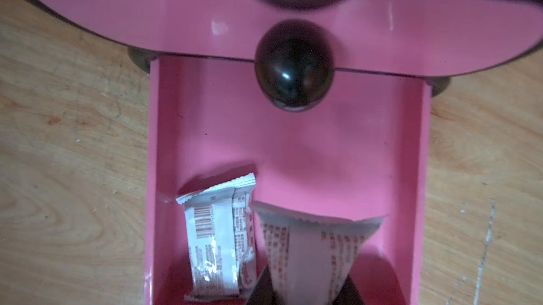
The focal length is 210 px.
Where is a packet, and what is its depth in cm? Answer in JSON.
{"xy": [219, 221], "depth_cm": 14.6}
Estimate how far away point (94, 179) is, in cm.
16.4
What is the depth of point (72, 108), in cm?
16.5
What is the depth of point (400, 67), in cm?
10.4
